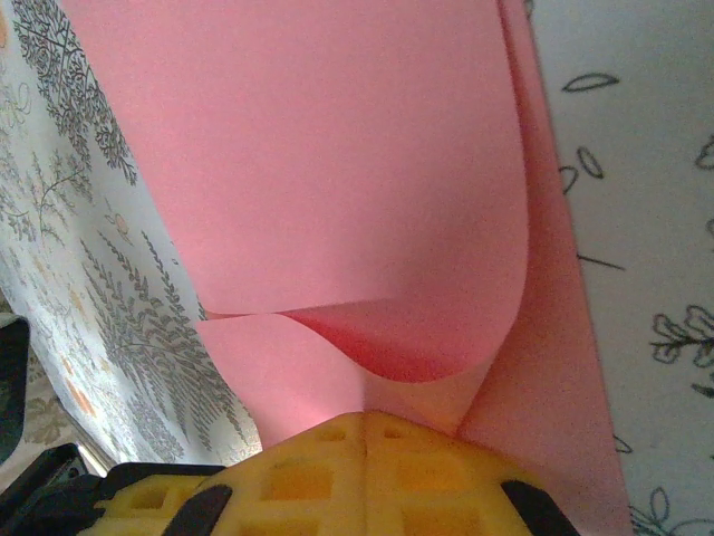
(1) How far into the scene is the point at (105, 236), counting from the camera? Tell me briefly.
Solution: It's about 16 cm away.
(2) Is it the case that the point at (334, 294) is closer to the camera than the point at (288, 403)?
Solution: yep
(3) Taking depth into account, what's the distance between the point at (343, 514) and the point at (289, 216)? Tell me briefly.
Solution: Roughly 5 cm.
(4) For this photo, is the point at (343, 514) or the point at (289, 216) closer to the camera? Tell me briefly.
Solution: The point at (343, 514) is closest.
